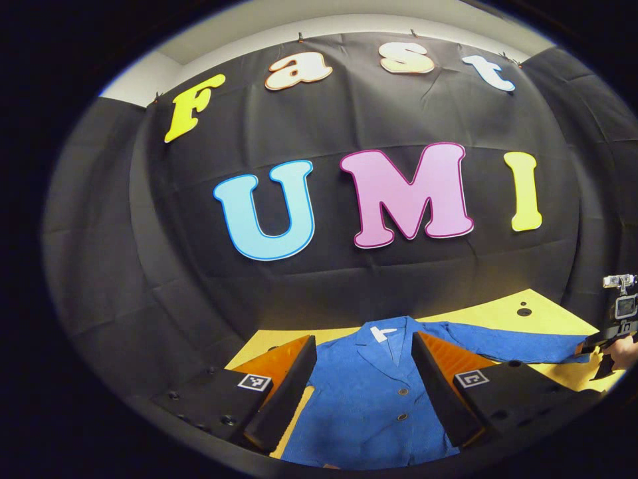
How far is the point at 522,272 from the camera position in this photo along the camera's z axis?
1.688 ft

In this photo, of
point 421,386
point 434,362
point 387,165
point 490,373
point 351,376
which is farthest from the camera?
point 387,165

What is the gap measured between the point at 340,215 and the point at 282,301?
395 mm

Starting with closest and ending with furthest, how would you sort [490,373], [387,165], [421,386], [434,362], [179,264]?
[490,373] → [434,362] → [421,386] → [387,165] → [179,264]

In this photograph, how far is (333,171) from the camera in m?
0.56

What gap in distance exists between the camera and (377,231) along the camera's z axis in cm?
57.9

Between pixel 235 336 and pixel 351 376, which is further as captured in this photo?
pixel 235 336

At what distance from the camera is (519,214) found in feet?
1.51

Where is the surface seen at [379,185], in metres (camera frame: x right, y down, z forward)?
(0.159, -0.165, 0.538)

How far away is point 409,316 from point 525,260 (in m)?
0.52

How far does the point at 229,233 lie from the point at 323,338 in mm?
508

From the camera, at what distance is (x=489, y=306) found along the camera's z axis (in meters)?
0.52

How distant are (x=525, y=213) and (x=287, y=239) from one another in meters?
0.80

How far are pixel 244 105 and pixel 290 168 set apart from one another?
332 millimetres

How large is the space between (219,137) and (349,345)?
855mm

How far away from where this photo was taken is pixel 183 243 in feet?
2.38

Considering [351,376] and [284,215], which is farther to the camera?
[284,215]

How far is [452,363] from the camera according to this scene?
7.7 cm

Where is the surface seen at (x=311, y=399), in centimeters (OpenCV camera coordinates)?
(-4.3, 42.4, 36.8)

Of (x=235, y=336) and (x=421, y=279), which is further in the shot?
(x=235, y=336)

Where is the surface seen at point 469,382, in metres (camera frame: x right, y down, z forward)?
(0.058, 0.068, 0.051)

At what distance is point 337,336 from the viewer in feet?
2.13

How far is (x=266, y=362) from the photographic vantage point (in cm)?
10.0
